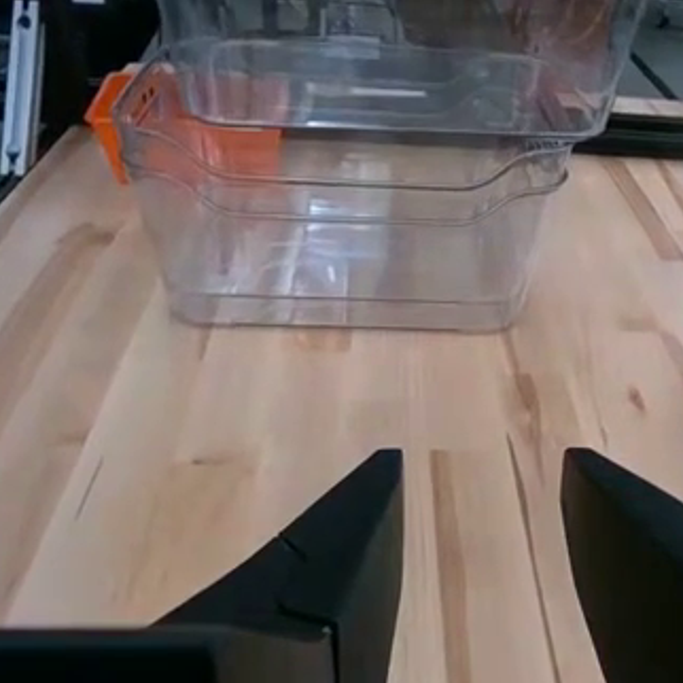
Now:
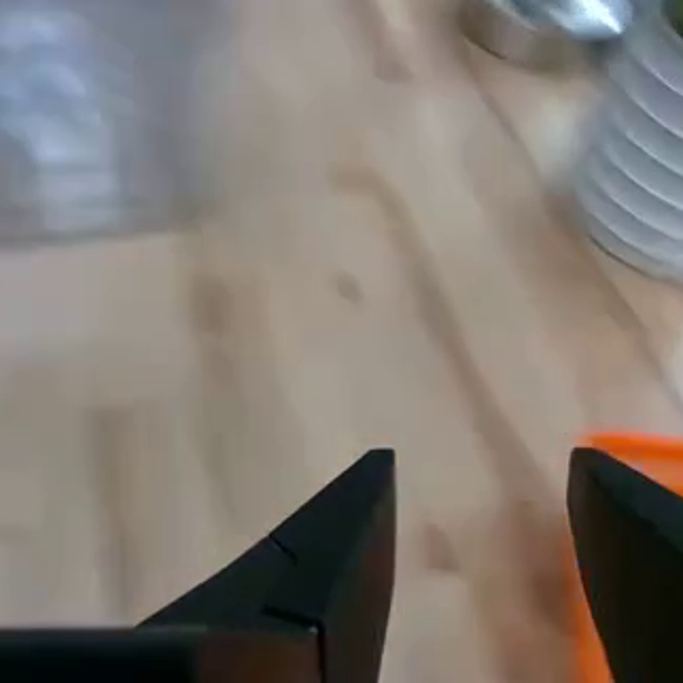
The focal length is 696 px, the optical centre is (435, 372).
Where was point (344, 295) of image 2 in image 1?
[631, 402]
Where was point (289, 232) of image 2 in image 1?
[586, 351]
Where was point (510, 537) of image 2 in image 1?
out of view
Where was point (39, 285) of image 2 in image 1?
[397, 360]
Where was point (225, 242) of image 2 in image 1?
[535, 352]
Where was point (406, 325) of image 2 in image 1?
out of view
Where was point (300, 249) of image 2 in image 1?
[594, 364]
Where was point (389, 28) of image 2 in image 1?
[664, 223]
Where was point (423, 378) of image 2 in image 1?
out of view
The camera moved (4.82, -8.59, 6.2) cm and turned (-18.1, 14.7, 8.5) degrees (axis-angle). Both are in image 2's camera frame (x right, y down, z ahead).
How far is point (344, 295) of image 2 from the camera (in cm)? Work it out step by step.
In image 1: (631, 402)
Lens distortion: small
With the camera's turn undone = (631, 402) rotated by (18.1, -14.7, -8.5) degrees = (437, 163)
Shift in y = 163 - 295 = -132 px
Pixels from centre = 163 - 372 = -209 px
Depth = (focal length * move down - pixels from centre * move ahead) / shift = (696 * (-8.59) - (-209) * 6.2) / (-132) = (-5978.64 - (-1295.8)) / (-132) = -4682.84 / (-132) = 35.5 cm
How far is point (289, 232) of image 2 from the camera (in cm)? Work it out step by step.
In image 1: (586, 351)
Lens distortion: small
With the camera's turn undone = (586, 351) rotated by (18.1, -14.7, -8.5) degrees = (386, 114)
Shift in y = 114 - 232 = -118 px
Pixels from centre = 114 - 372 = -258 px
Depth = (focal length * move down - pixels from centre * move ahead) / shift = (696 * (-8.59) - (-258) * 6.2) / (-118) = (-5978.64 - (-1599.6)) / (-118) = -4379.04 / (-118) = 37.1 cm
